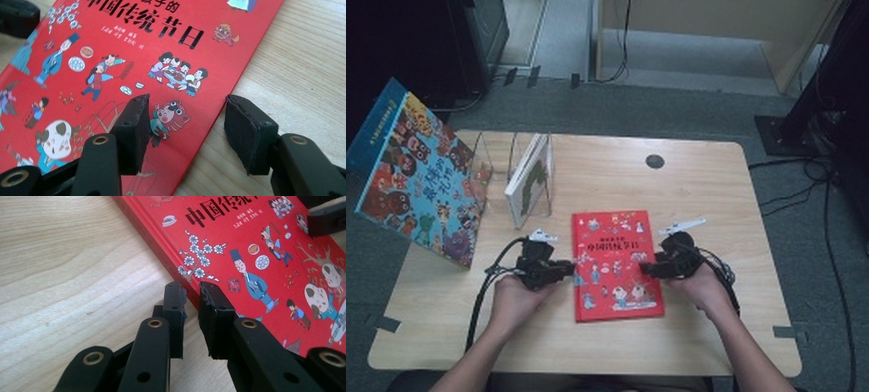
### Could you estimate how much farther the surface at [335, 214] is from the camera than the surface at [157, 328] (inches)? Digits only.
2.8

### depth from camera for the red cover near [245, 245]
(Unit: inches) Digits only.
5.2

### Figure out whether the surface at [207, 267] or the surface at [274, 229] is nearer the camera.
surface at [207, 267]

### How long would a straight line from the surface at [117, 325] to the red cover near [245, 245] be (inches)? Digits only.
4.2

### Straight-line distance, the surface at [161, 291] to the surface at [127, 237] (inches)? Digits only.
1.7

